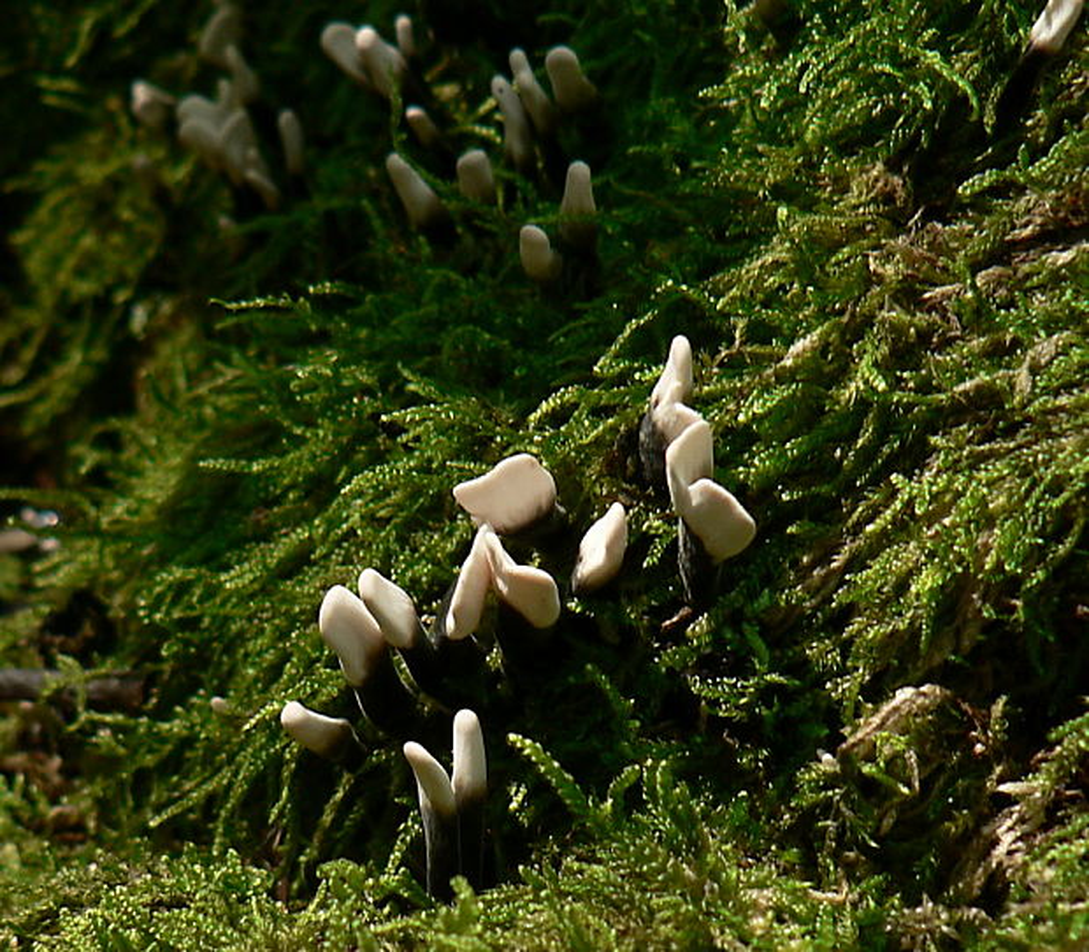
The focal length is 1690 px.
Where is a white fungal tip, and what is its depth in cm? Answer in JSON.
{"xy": [469, 591], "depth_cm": 19.5}
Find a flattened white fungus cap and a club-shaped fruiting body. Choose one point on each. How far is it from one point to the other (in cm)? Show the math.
Flattened white fungus cap: pixel (705, 496), depth ≈ 18.5 cm
Club-shaped fruiting body: pixel (469, 793), depth ≈ 18.9 cm
Offset in the image plane ≈ 4.2 cm
Depth offset = 18.9 - 18.5 = 0.4 cm
Distance = sqrt(offset in the image plane^2 + depth offset^2) = sqrt(4.2^2 + 0.4^2) = 4.2 cm
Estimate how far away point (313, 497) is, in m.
0.24
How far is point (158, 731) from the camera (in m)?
0.23
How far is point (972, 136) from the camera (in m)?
0.22
